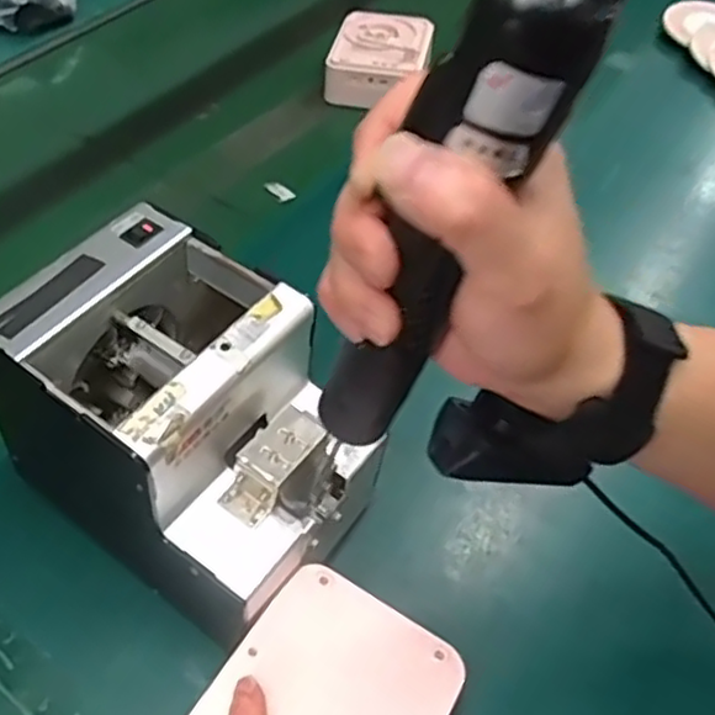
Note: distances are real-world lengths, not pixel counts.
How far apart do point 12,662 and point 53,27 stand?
732 mm

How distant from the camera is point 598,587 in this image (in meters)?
0.476

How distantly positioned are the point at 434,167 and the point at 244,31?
4.230 feet

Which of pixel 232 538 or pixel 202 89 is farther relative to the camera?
pixel 202 89

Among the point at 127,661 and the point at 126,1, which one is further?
the point at 126,1

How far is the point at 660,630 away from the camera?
18.24 inches

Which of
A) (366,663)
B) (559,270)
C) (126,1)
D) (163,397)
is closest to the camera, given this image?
(559,270)

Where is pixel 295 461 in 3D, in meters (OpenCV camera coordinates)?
(-0.031, 0.051, 0.383)

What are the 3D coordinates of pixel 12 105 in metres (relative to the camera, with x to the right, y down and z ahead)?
(-0.385, -0.282, 0.832)

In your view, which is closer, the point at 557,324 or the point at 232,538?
the point at 557,324

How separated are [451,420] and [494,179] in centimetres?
14.2

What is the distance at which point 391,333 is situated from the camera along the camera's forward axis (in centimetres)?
27.1

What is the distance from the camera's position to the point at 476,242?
226 mm

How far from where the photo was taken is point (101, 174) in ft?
2.282

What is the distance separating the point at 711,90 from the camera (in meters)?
0.832

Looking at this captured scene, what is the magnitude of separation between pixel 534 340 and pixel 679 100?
681 mm

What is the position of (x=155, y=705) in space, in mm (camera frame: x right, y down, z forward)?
(-104, 180, 397)

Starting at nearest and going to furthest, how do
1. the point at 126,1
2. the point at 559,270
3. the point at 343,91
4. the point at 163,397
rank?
1. the point at 559,270
2. the point at 163,397
3. the point at 343,91
4. the point at 126,1

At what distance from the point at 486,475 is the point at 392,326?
0.367ft

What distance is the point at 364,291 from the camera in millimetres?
269

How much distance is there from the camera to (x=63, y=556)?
0.437 meters

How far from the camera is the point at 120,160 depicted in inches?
28.39

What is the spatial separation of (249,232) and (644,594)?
417 millimetres
